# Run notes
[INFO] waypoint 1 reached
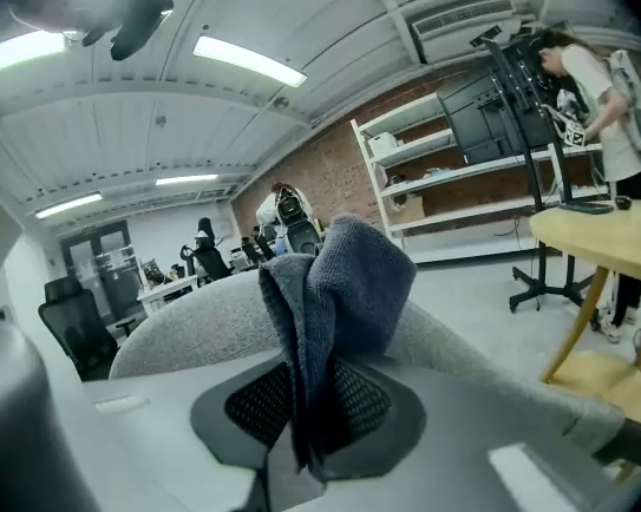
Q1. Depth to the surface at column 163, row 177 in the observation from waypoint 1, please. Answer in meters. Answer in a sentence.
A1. The camera sees the surface at column 163, row 177 in the observation from waypoint 1 at a depth of 2.41 m.

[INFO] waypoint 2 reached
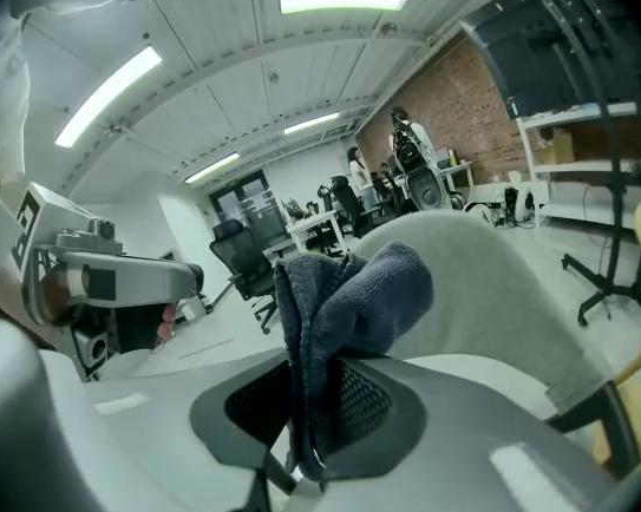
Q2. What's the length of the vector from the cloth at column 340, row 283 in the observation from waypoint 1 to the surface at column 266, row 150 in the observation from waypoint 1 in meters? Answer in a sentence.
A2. As the crow flies, the cloth at column 340, row 283 in the observation from waypoint 1 to the surface at column 266, row 150 in the observation from waypoint 1 is 4.24 m.

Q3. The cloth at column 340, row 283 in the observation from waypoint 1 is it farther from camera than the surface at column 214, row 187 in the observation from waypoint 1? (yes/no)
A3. No.

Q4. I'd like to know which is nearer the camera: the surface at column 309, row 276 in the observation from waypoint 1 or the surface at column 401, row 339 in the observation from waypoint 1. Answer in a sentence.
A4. Of the two, the surface at column 309, row 276 in the observation from waypoint 1 and the surface at column 401, row 339 in the observation from waypoint 1, the one nearest the camera is the surface at column 309, row 276 in the observation from waypoint 1.

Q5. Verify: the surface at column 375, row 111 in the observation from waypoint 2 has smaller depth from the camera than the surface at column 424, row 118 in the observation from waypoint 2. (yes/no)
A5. No.

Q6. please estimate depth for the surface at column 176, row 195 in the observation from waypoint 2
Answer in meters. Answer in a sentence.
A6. The z-distance from the camera to the surface at column 176, row 195 in the observation from waypoint 2 is 2.93 m.

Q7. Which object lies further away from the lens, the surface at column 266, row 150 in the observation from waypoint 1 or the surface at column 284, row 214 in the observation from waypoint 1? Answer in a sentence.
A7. For the surface at column 266, row 150 in the observation from waypoint 1 versus the surface at column 284, row 214 in the observation from waypoint 1, the deeper object is the surface at column 266, row 150 in the observation from waypoint 1.

